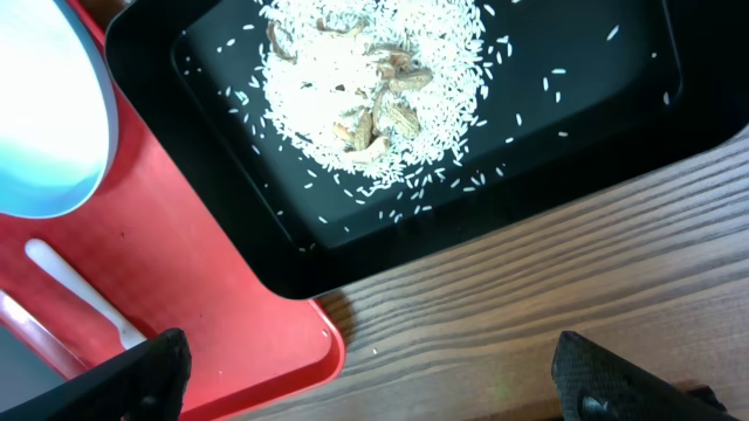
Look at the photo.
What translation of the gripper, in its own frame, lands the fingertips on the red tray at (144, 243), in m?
You'd move 0.181 m left, 0.078 m down and 0.188 m forward.
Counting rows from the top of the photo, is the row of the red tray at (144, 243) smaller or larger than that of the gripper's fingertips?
The row number is smaller for the red tray at (144, 243).
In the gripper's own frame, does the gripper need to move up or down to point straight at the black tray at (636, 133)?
Shift up.
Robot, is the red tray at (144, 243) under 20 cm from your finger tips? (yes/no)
no
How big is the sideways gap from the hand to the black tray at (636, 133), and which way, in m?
Something like 0.143 m right.
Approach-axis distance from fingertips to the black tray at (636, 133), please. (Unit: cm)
It's 13.1 cm.
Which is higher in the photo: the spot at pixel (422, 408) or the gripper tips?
In the photo, the gripper tips appear higher than the spot at pixel (422, 408).
